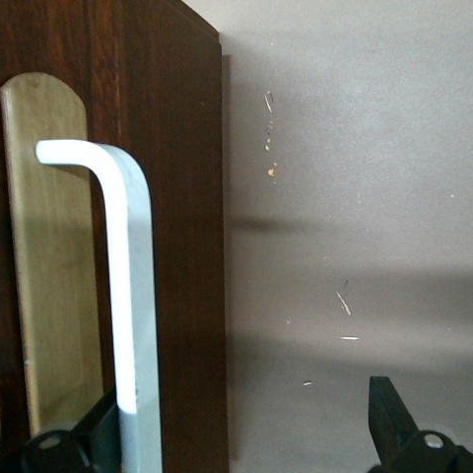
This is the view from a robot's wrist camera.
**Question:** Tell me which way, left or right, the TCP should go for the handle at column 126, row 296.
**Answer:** Left.

